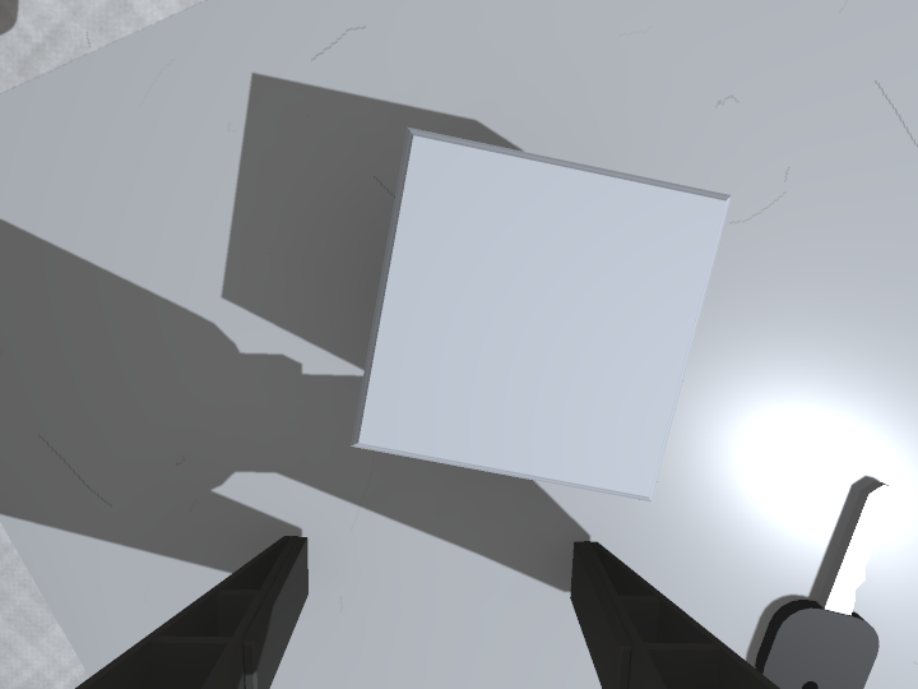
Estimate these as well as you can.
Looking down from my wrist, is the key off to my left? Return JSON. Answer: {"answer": false}
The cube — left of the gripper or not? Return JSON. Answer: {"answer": false}
